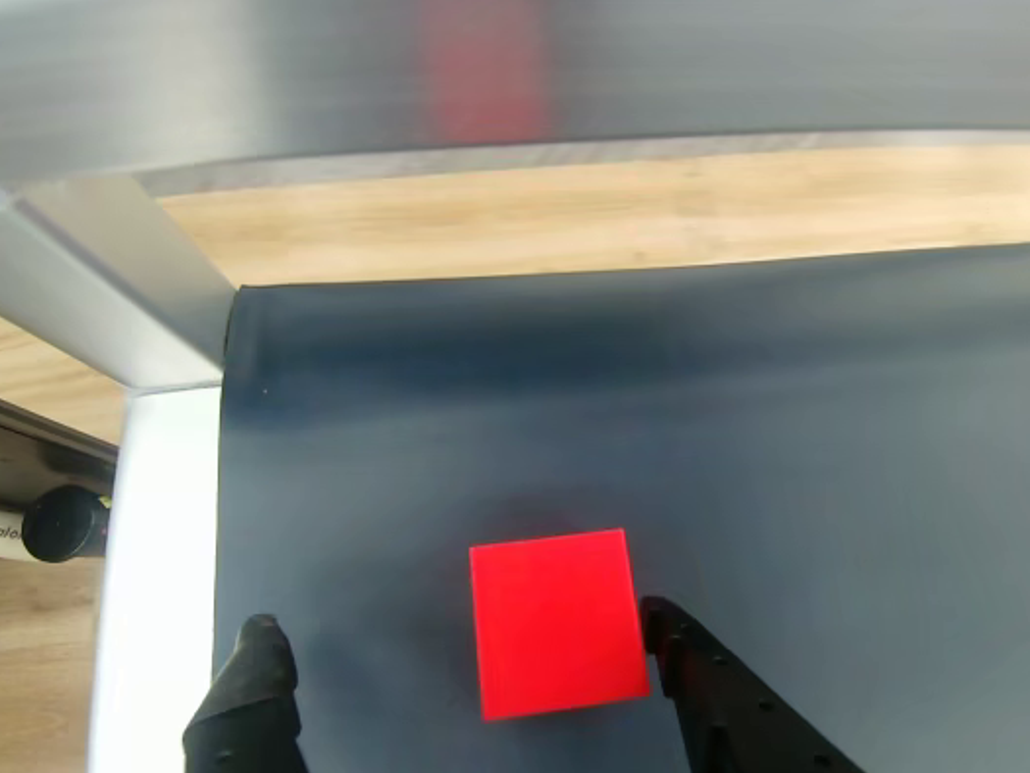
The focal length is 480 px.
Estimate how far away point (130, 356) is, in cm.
11.4
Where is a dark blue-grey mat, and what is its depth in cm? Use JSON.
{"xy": [885, 501], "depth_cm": 13.0}
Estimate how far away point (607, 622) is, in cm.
8.8
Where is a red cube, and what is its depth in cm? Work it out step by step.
Location: (556, 622)
Edge pixels: (546, 538), (566, 708)
Size in pixels = sqrt((566 - 546)^2 + (708 - 538)^2) = 171 px
Physical size ≈ 2.9 cm
Depth = focal length * physical size / size in pixels = 480 * 2.9 / 171 = 8.1 cm
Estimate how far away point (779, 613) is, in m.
0.120
